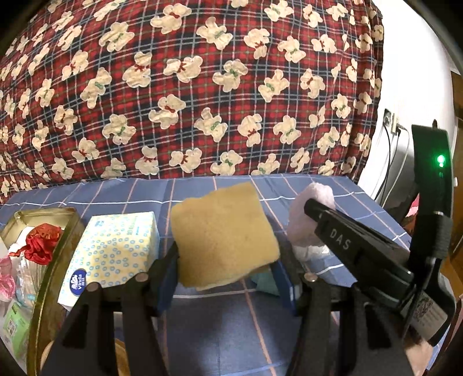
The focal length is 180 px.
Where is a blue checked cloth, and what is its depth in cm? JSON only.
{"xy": [235, 329], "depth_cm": 13.5}
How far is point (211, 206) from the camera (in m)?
0.11
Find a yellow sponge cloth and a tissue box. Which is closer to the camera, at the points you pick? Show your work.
Yellow sponge cloth: at (224, 237), depth ≈ 9.8 cm
Tissue box: at (118, 247), depth ≈ 14.2 cm
Compare the depths: 9.8 < 14.2
Closer: yellow sponge cloth
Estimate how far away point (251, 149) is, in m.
0.40
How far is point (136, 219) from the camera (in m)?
0.18
